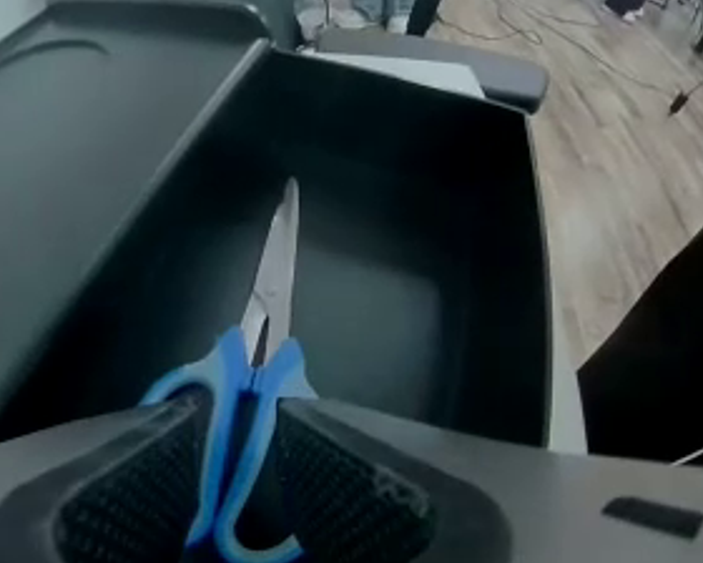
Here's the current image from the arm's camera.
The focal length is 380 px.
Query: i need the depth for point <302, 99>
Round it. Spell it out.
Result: six inches
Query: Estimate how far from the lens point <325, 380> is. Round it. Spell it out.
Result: six inches
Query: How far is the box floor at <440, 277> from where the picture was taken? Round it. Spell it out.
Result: seven inches
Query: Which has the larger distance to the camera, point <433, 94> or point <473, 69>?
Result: point <473, 69>
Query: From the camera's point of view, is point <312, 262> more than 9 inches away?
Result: no
